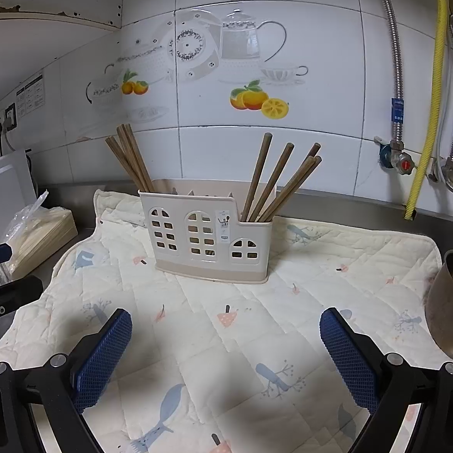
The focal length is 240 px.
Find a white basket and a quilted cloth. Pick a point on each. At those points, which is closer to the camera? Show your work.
White basket: at (195, 242), depth ≈ 34.5 cm
Quilted cloth: at (225, 387), depth ≈ 22.4 cm
Comparison: 22.4 < 34.5
Answer: quilted cloth
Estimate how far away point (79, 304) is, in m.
0.32
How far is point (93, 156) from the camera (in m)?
0.48
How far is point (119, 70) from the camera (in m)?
0.35
